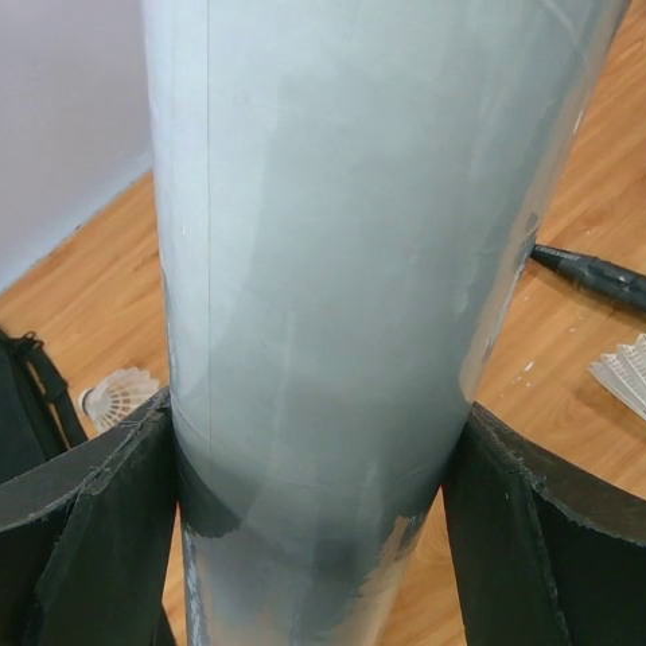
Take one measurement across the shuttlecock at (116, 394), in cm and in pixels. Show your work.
True size ≈ 6.1 cm
Edge pixels: (89, 416), (147, 371)
Apparent size = √((147 − 89)² + (416 − 371)²) = 73 px
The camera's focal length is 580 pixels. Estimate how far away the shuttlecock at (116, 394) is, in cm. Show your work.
Distance = focal length × true size / apparent size = 580 × 6.1 / 73 = 48.5 cm
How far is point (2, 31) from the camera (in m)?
0.557
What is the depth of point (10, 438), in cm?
53.0
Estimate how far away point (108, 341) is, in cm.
56.4
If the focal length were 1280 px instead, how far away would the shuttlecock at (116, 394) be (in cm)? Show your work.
Distance = focal length × true size / apparent size = 1280 × 6.1 / 73 = 107.0 cm
